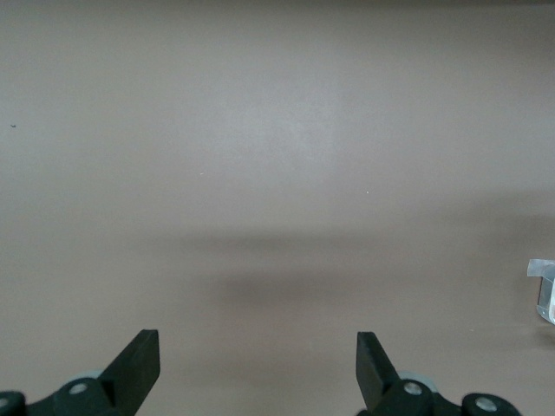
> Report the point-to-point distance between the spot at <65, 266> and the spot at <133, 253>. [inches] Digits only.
4.8
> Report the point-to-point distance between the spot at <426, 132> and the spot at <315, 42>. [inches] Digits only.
9.1
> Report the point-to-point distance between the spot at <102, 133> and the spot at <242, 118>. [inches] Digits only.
9.1
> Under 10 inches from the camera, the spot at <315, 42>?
no
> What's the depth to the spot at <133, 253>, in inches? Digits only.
22.4
